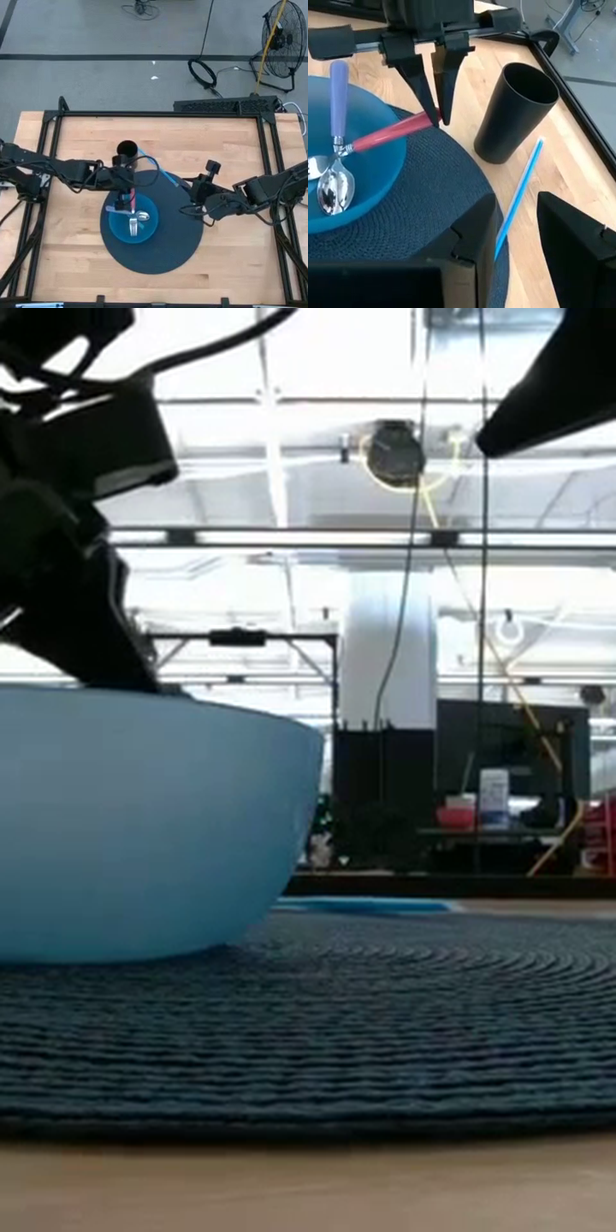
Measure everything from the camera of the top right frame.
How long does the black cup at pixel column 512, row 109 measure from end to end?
Around 14.2 cm.
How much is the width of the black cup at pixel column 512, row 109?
Around 6.5 cm.
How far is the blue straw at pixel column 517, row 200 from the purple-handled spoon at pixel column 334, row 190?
Around 21.9 cm.
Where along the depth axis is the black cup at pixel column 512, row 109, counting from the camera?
Around 32.2 cm.
